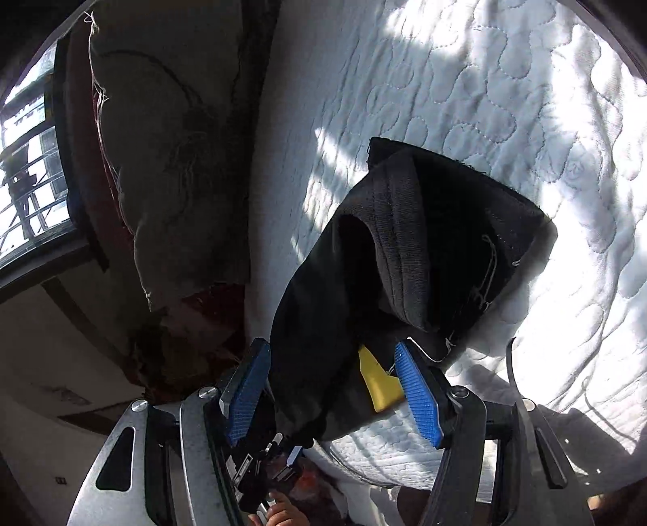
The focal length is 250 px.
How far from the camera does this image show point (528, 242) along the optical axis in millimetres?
75

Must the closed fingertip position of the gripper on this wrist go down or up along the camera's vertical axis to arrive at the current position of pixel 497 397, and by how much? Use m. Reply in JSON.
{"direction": "down", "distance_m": 0.035}

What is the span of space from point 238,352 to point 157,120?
861mm

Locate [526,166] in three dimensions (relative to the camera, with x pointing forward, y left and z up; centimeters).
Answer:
(7.1, -8.2, 4.6)

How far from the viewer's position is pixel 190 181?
31.9cm

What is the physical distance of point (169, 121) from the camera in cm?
23.2

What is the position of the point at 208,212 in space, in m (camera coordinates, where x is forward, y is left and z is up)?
(0.389, 0.213, 0.115)

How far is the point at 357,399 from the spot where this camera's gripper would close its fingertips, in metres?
0.15

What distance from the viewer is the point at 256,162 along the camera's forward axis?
0.34m

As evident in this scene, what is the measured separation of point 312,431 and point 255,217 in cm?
38.5

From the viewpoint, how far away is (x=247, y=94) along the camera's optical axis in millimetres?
270

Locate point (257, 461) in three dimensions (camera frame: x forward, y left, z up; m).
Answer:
(0.330, 0.124, -0.317)

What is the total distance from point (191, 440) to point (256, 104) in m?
0.39

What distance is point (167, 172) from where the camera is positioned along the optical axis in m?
0.28

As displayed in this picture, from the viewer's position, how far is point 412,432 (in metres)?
0.19

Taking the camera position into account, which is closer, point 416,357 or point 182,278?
point 416,357

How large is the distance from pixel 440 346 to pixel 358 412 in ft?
0.51

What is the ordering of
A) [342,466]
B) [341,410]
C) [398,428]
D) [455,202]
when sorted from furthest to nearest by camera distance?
[342,466]
[341,410]
[398,428]
[455,202]

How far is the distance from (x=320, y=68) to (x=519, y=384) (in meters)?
0.26

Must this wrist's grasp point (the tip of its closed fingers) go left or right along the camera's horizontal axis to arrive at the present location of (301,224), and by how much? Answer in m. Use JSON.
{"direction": "left", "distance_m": 0.029}

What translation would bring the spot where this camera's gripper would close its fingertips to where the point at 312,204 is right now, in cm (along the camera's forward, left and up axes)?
(8.8, 1.7, 10.3)

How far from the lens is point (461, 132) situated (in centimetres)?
9.1

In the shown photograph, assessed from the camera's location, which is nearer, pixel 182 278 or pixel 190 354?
pixel 182 278

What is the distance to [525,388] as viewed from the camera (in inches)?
3.72

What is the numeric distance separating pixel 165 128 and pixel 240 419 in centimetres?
35.4

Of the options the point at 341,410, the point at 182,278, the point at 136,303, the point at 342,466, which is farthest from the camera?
the point at 136,303

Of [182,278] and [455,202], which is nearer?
[455,202]
